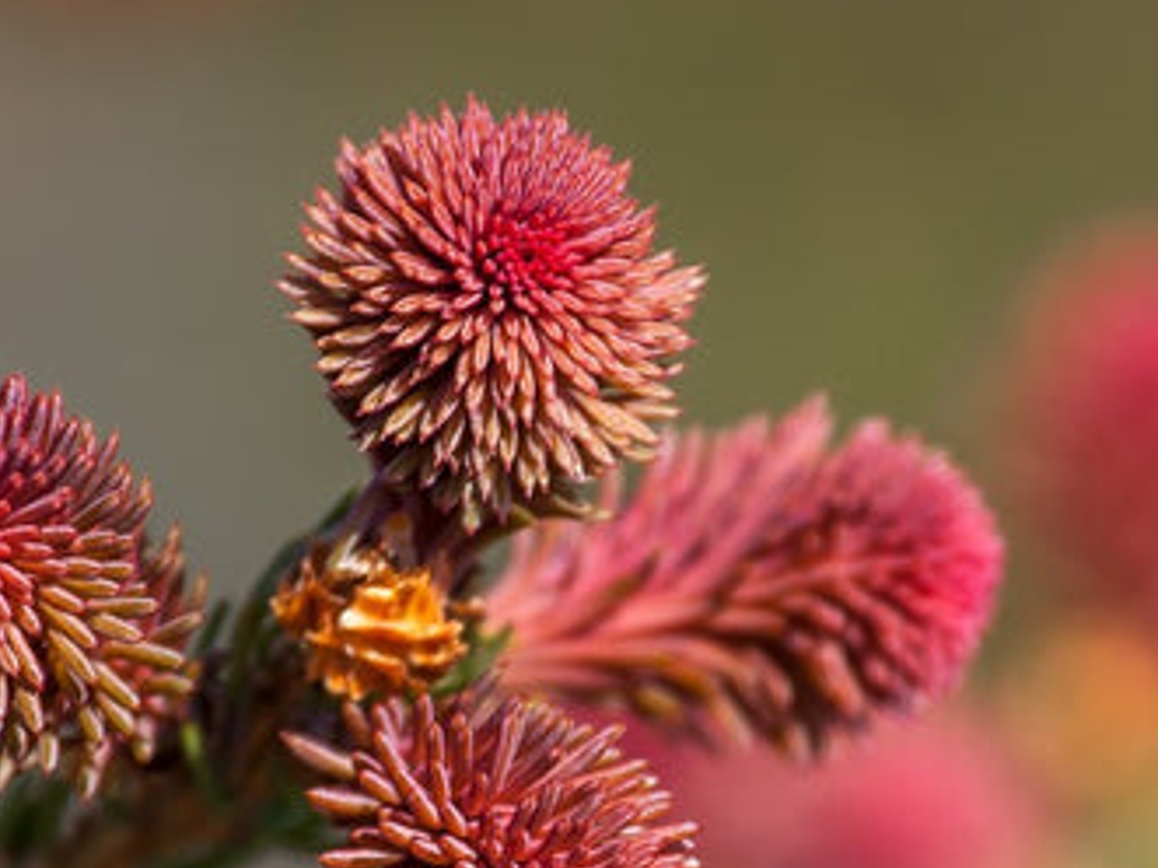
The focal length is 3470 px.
please estimate depth for the pink spruce cone at (760, 586) 0.182 m.
Checking: how far is pixel (547, 782) from my camera right now? 0.157 m.
Order pixel (928, 778) and pixel (561, 162) by distance to the camera: which is closest? Pixel (561, 162).
Depth to pixel (225, 771), please. 0.176 m.
How much distance lies between pixel (225, 771) and the pink spruce cone at (760, 586), point to point? 0.030 m.
How far would I have to move to get from pixel (547, 782) to pixel (561, 162) in a straight line? 0.028 m.
